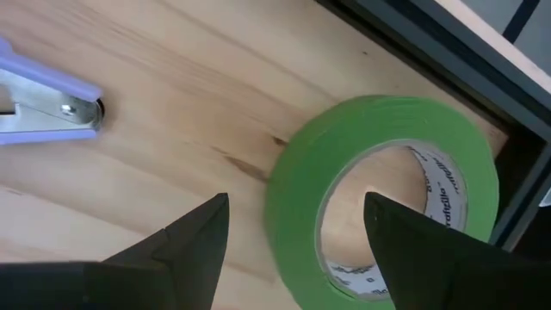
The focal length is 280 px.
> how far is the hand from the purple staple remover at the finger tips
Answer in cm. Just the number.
10.2
